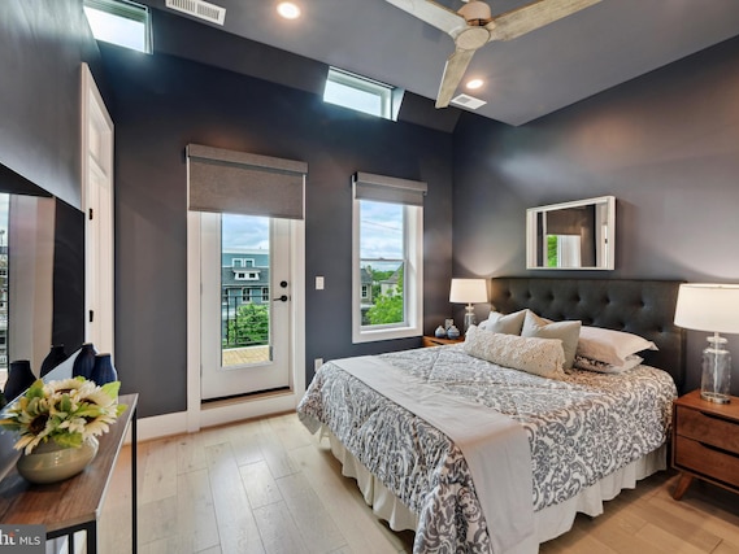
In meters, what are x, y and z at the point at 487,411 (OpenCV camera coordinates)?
(0.56, 0.63, 1.67)

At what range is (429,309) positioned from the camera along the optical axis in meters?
4.11

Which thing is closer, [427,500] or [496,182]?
[427,500]

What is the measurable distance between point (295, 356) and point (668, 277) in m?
3.00

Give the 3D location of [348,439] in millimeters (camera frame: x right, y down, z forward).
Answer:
(-119, 937, 2061)

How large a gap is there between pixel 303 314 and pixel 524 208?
2.34 m

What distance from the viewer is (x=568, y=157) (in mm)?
3064

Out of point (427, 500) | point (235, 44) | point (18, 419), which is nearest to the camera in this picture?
point (18, 419)

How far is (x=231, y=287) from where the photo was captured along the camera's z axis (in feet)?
10.5

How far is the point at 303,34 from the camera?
2.31 metres

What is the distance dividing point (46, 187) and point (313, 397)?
6.13 feet

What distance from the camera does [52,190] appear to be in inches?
55.4

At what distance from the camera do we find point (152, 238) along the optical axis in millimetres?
2797

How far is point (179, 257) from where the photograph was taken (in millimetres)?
2892

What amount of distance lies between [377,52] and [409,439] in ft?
8.08

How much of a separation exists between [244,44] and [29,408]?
119 inches

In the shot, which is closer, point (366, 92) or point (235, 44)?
point (235, 44)

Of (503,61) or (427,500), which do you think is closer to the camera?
(427,500)

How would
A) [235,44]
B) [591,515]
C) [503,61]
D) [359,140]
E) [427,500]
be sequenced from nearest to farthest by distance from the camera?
[427,500]
[591,515]
[503,61]
[235,44]
[359,140]

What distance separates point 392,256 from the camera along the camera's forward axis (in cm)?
396

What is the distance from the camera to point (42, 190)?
3.84ft

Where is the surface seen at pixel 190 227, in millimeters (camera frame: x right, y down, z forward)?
(-1453, -400, 2905)

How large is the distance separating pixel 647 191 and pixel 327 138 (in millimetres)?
2677
